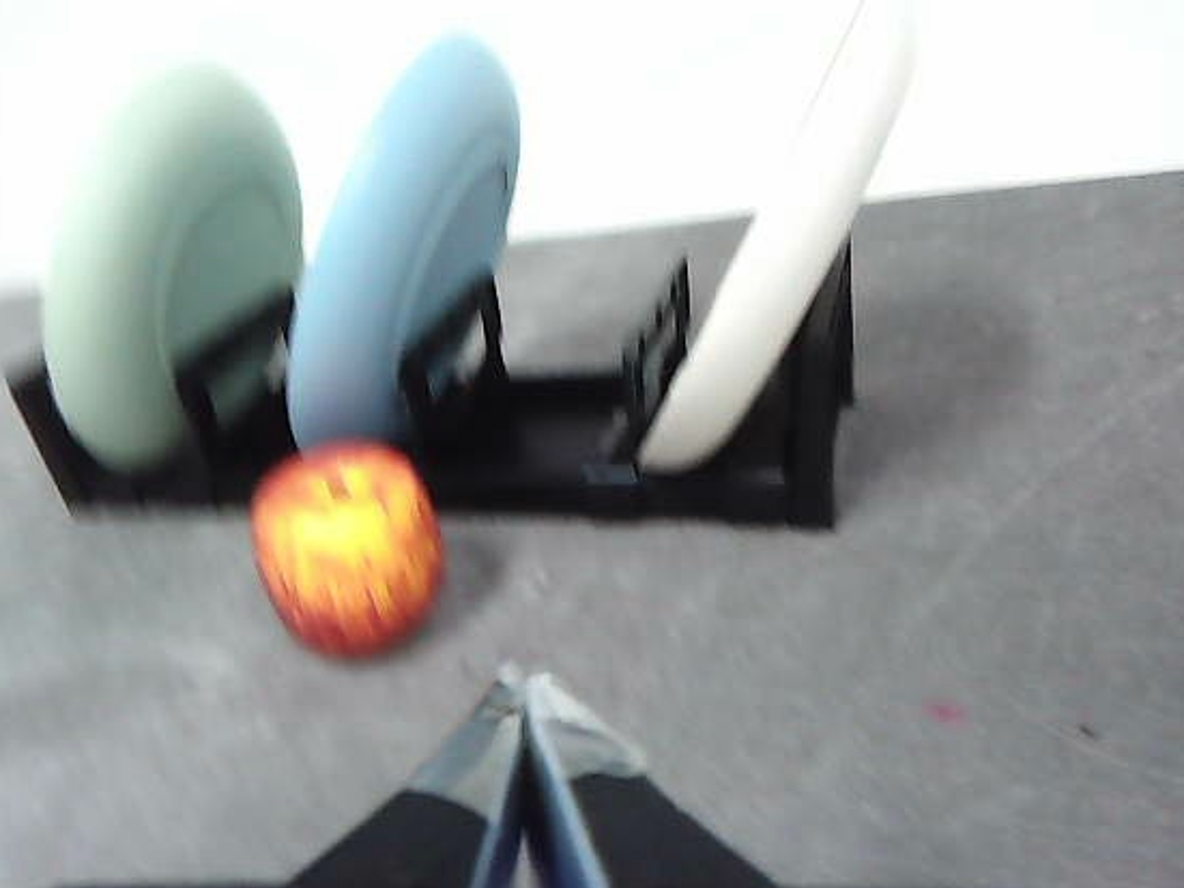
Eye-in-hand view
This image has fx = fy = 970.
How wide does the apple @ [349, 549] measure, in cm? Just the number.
6.7
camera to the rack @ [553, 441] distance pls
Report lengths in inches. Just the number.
18.9
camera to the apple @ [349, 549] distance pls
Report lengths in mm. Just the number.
336
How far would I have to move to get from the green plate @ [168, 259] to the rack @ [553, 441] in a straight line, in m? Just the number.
0.193
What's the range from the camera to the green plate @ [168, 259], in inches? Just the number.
16.6
